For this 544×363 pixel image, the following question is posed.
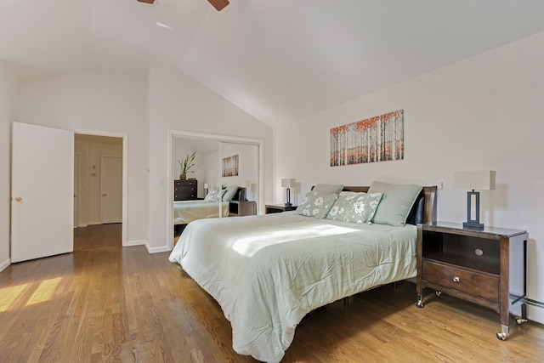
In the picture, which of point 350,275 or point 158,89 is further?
point 158,89

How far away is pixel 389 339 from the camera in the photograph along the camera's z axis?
185cm

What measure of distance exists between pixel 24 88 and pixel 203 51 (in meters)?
2.75

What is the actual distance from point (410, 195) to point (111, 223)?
728cm

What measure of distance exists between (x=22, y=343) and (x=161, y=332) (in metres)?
0.88

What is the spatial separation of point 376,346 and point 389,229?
3.54ft

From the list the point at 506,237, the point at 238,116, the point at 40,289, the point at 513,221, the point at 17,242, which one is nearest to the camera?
the point at 506,237

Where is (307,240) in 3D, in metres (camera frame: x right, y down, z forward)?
(0.27, 0.45, 2.00)

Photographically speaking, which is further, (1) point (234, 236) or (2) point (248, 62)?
(2) point (248, 62)

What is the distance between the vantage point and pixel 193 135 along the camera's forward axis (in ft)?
15.0

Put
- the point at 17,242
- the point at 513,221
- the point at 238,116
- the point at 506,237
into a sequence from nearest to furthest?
the point at 506,237
the point at 513,221
the point at 17,242
the point at 238,116

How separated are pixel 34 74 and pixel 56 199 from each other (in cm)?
187

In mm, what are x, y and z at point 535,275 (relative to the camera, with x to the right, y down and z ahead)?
(2148, 763, 2146)

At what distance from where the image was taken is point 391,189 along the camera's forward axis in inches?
116

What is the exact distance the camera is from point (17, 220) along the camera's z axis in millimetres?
3602

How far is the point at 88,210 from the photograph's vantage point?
6.74 m

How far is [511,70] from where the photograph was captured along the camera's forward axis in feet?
7.43

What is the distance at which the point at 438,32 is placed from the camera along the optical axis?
2336mm

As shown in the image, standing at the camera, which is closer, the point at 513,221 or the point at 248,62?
the point at 513,221

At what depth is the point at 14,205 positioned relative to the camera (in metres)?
3.59

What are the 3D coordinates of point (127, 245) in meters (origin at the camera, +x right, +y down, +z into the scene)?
(-2.54, 1.12, 4.64)

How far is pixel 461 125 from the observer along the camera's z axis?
8.52ft

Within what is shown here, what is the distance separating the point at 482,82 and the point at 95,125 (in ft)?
17.7
